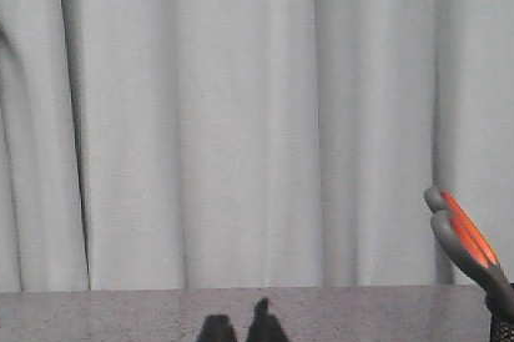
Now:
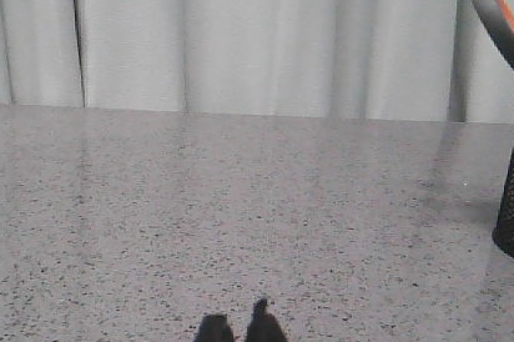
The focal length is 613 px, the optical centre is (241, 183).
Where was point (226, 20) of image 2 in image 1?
[220, 201]
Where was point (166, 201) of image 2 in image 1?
out of view
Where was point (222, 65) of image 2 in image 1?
[218, 241]
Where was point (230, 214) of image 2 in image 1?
out of view
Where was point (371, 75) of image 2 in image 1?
[359, 244]
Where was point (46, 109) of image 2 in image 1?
[53, 294]
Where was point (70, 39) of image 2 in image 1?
[76, 228]
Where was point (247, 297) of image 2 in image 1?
out of view
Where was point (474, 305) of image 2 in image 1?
out of view
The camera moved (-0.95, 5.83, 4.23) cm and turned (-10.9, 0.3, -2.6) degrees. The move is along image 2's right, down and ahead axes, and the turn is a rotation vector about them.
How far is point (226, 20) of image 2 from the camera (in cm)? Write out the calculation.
Same point in image 1: (220, 201)
Lens distortion: small
Corrected for the turn = (220, 201) rotated by (10.9, -0.3, 2.6) degrees = (218, 82)
Parallax in y = 82 − 20 = 62 px
Pixels from centre = 82 − 183 = -101 px
Depth = (focal length × move down − pixels from centre × move ahead) ÷ parallax = (613 × 5.83 − (-101) × 4.23) ÷ 62 = (3573.79 − (-427.23)) ÷ 62 = 4001.02 ÷ 62 = 64.5 cm
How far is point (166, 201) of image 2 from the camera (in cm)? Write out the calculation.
Same point in image 1: out of view, so can't triangulate
Estimated depth ≈ 43.1 cm
